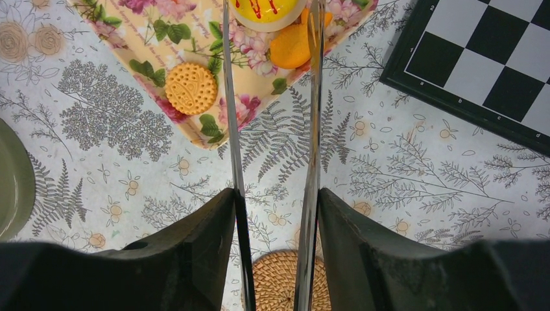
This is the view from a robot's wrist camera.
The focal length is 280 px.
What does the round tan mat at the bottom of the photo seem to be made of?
It seems to be made of a woven natural fiber, such as straw or jute.
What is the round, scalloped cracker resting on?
It is resting on the flat item with a pink floral pattern.
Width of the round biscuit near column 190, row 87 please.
4.9cm.
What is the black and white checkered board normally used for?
It is normally used for playing board games such as chess or checkers.
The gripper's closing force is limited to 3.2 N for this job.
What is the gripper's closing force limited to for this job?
3.2 N
